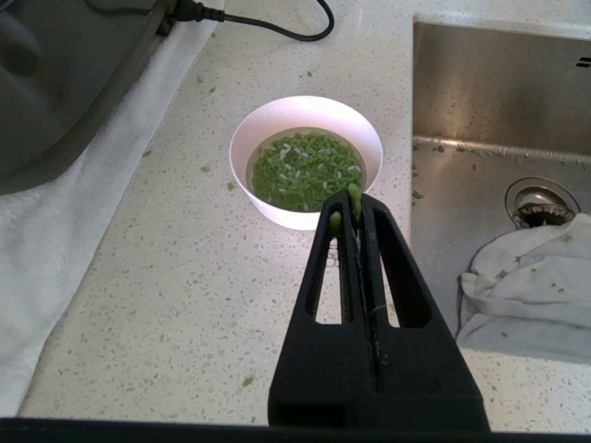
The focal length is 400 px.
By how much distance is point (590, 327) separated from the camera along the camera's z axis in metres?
0.458

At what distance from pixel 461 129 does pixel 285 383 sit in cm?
58.8

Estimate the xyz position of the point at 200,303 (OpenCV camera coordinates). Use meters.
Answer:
(-0.074, 0.064, 0.316)

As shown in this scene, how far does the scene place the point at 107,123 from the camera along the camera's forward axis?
1.248 ft

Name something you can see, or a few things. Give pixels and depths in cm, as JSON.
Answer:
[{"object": "bowl", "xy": [298, 113], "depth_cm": 32.1}]

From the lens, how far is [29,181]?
0.258 m

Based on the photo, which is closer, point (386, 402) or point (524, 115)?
point (386, 402)

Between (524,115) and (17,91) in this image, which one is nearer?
(17,91)

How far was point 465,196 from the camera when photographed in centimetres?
56.1

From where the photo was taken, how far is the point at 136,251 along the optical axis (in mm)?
337

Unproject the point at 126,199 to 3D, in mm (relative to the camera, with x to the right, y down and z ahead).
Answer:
(-151, -20, 362)

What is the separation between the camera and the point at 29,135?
245mm

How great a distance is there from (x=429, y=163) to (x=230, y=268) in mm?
388

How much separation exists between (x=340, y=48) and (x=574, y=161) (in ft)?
1.383

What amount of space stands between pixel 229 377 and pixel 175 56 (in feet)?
1.086

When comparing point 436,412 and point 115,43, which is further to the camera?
point 115,43

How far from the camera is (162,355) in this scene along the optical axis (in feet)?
0.982

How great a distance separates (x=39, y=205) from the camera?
1.144 feet
